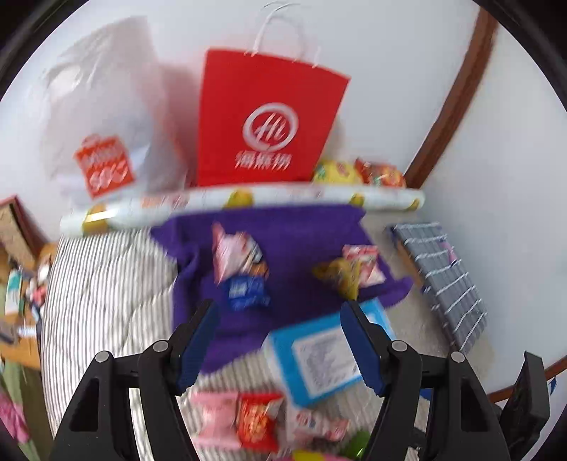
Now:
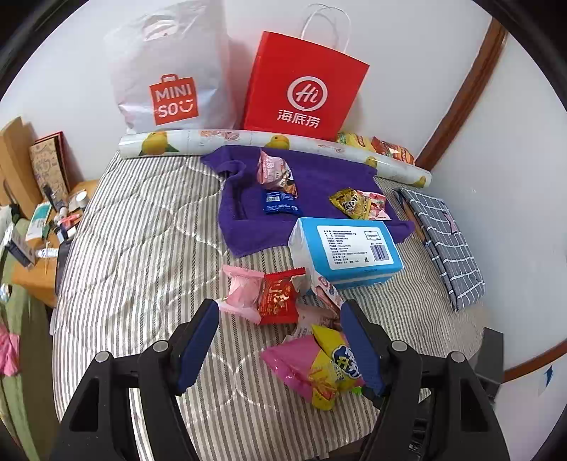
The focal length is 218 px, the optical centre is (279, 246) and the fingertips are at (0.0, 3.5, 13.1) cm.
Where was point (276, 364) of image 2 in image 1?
out of view
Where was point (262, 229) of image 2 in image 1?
[230, 336]
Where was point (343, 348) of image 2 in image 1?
out of view
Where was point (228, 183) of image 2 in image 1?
[180, 281]
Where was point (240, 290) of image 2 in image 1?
[214, 421]
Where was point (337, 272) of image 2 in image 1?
[320, 395]
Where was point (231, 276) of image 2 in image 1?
[203, 405]
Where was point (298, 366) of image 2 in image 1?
out of view
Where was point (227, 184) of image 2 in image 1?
[179, 283]
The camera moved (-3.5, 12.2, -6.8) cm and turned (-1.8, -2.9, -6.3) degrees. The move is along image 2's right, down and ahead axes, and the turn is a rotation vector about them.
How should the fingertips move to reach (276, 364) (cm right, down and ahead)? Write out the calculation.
In image 1: out of view, so can't triangulate
Depth ≈ 20.3 cm
Right of the camera ≈ -0.3 cm
Down from the camera ≈ 12.3 cm
Offset = (right, down, depth) - fingertips = (-0.3, 12.3, 20.3) - (0.0, 3.5, 13.1) = (-0.3, 8.8, 7.2) cm
Is that point where the fingertips would close? no
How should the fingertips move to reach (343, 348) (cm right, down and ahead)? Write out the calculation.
In image 1: out of view, so can't triangulate
Depth ≈ 19.2 cm
Right of the camera ≈ 6.3 cm
Down from the camera ≈ 10.0 cm
Offset = (right, down, depth) - fingertips = (6.3, 10.0, 19.2) - (0.0, 3.5, 13.1) = (6.3, 6.5, 6.1) cm
Is that point where the fingertips would close? no
